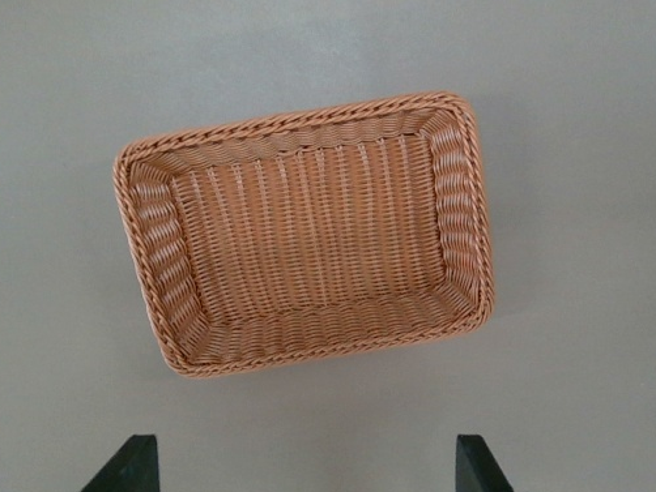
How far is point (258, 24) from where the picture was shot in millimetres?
508

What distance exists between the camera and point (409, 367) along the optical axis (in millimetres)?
589

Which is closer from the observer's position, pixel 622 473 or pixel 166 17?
pixel 166 17

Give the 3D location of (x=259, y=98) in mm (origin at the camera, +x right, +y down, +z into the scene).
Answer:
(-70, -151, 523)

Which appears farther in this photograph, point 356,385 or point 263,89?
point 356,385

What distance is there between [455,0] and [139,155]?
1.134ft

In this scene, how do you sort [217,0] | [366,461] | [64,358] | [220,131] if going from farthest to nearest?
[366,461] → [64,358] → [217,0] → [220,131]

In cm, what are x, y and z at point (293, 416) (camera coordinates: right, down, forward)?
(-4.1, 20.3, 59.7)

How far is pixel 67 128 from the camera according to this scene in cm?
52.3

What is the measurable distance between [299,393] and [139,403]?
0.19 m

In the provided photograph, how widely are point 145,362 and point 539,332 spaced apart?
0.46 m

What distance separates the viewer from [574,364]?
1.954ft

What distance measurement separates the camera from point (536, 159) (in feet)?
1.78

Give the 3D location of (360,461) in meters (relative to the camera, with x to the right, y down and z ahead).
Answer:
(0.039, 0.264, 0.612)

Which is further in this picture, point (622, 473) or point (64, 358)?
point (622, 473)

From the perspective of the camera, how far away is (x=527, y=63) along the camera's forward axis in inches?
20.58

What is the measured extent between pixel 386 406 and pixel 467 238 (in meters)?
0.23

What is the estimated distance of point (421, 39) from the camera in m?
0.52

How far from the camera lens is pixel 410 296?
0.56 m

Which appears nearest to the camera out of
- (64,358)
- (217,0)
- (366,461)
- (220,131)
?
(220,131)

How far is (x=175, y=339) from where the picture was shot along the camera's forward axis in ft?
1.69

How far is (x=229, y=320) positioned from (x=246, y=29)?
0.30 meters

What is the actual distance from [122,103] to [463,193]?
0.35 metres
